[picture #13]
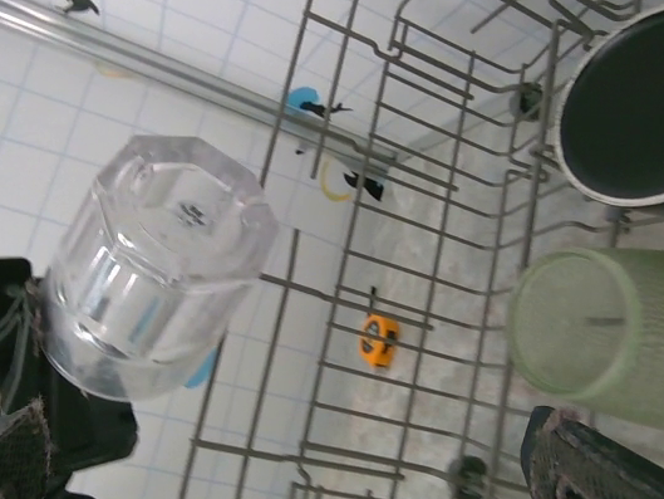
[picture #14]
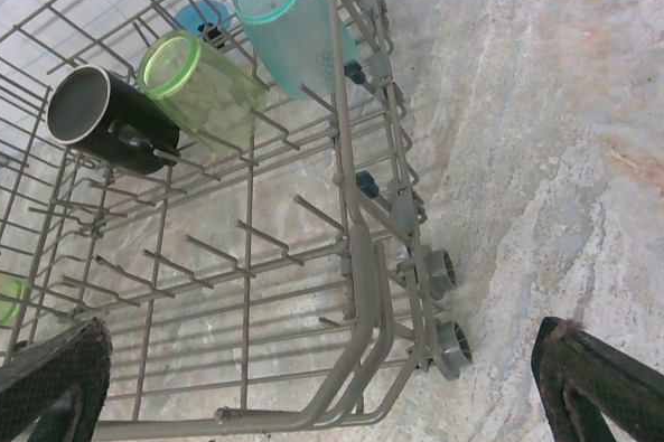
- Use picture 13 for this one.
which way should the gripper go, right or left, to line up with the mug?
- right
